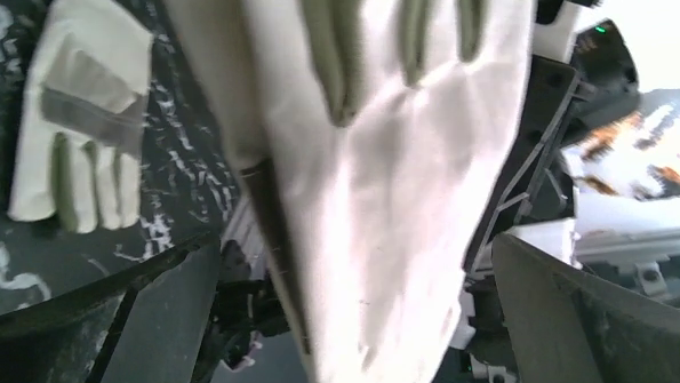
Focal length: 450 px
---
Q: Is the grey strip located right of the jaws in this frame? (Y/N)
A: N
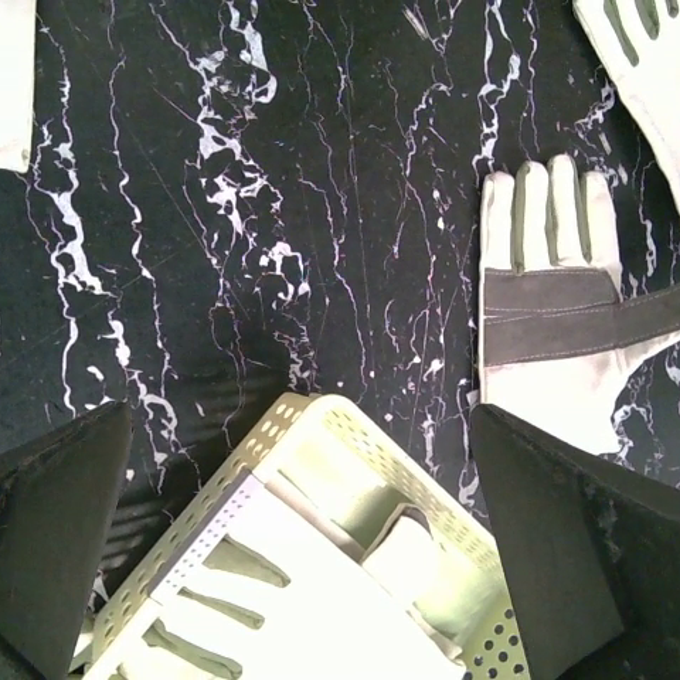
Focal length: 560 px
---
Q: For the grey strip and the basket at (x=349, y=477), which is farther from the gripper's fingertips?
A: grey strip
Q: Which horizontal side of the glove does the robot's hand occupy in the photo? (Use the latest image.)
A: left
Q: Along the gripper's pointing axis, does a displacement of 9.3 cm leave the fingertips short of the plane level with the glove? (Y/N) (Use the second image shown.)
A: Y
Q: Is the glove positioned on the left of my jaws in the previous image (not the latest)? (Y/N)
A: Y
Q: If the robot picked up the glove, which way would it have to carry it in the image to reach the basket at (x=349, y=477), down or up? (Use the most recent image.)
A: down
